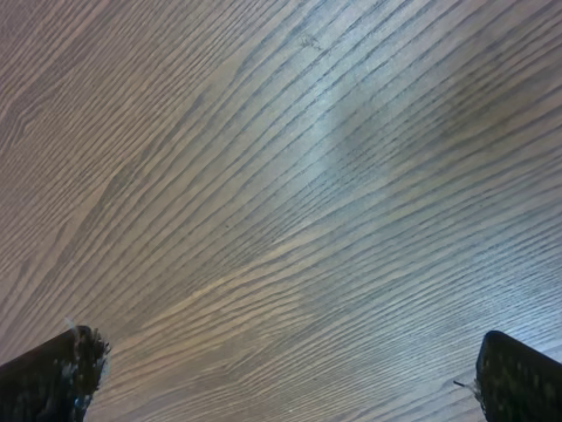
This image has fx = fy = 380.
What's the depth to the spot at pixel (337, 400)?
331 mm
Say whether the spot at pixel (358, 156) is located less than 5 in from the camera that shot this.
no
